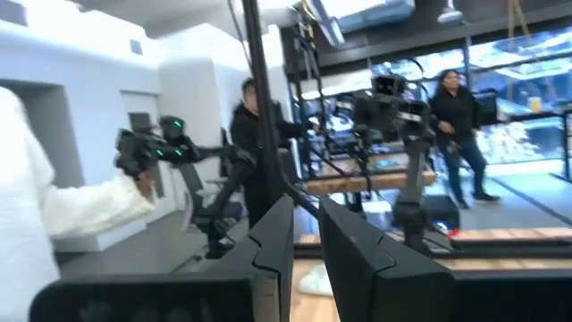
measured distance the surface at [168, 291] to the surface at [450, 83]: 3.75 m
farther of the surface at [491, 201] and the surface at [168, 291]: the surface at [491, 201]
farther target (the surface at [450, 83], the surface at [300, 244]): the surface at [450, 83]
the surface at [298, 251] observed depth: 0.87 m
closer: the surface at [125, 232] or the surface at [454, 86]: the surface at [454, 86]
